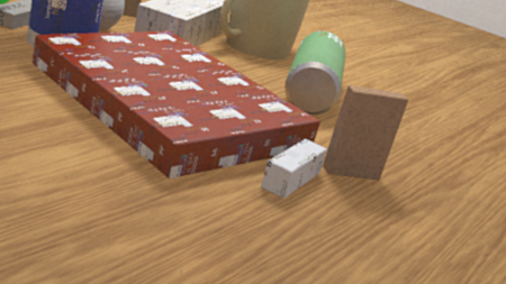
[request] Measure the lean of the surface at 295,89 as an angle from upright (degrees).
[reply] 0
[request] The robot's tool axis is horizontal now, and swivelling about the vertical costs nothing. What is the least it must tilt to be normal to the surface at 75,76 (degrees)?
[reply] 0
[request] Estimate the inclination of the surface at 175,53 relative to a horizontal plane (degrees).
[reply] 0
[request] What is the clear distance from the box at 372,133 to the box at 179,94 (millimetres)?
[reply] 24
